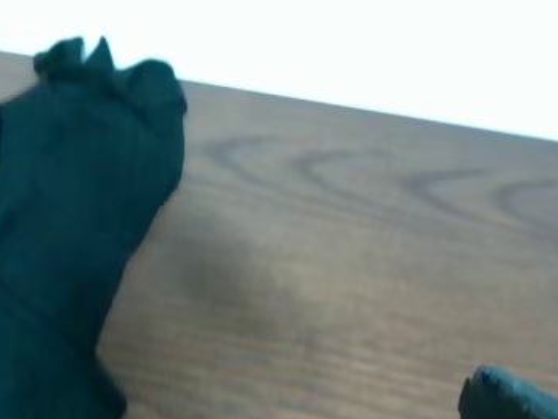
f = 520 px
the point at (50, 129) depth estimate:
17.5 inches
deeper object, the point at (400, 153) vs the point at (32, 357):
the point at (400, 153)
the point at (396, 371) observed depth:
16.1 inches
straight-line distance the point at (396, 371) to the point at (50, 129):
13.9 inches
